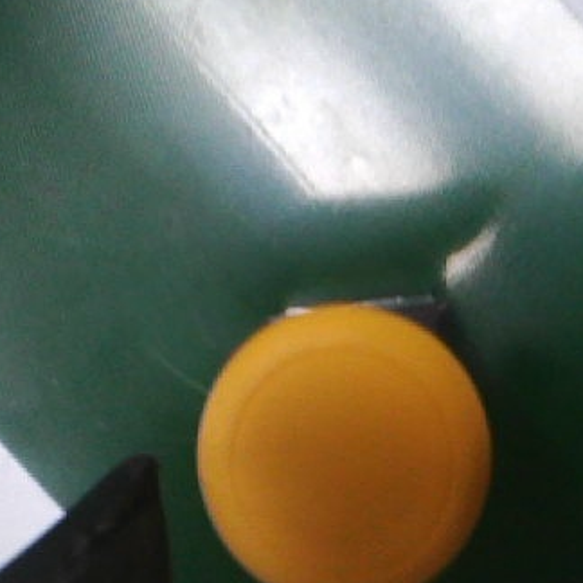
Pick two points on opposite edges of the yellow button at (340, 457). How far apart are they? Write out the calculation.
Real span: about 4.0 cm
Edges: (198, 457), (490, 457)
Apparent span = 490 - 198 = 292 px
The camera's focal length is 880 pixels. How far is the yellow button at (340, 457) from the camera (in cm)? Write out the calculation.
Depth = focal length * real span / apparent span = 880 * 4.0 / 292 = 12.1 cm
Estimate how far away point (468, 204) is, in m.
0.189
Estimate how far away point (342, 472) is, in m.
0.117
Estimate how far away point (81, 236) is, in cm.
19.1
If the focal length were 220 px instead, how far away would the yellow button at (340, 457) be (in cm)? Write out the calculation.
Depth = focal length * real span / apparent span = 220 * 4.0 / 292 = 3.0 cm
